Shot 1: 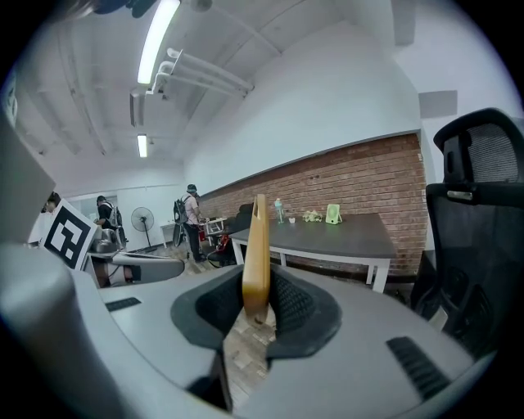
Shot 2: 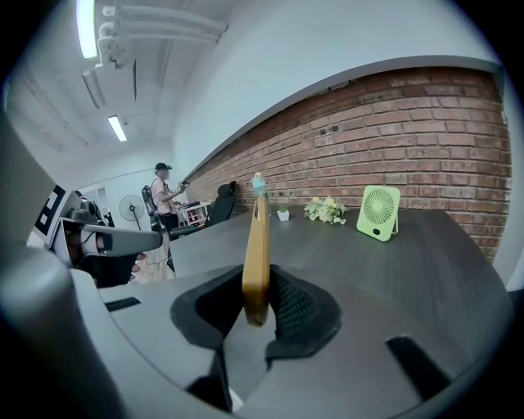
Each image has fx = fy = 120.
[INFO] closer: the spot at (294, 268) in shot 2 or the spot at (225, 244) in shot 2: The spot at (294, 268) in shot 2
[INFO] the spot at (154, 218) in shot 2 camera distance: 157 centimetres
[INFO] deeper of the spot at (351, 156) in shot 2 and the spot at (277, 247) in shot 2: The spot at (351, 156) in shot 2
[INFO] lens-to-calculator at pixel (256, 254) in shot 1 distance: 9 centimetres
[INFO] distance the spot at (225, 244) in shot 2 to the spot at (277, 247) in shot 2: 23 centimetres
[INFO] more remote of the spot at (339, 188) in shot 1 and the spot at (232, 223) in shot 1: The spot at (232, 223) in shot 1
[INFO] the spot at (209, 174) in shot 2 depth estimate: 193 centimetres
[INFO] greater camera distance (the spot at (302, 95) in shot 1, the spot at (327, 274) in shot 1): The spot at (327, 274) in shot 1
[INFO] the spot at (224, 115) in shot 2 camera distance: 102 centimetres
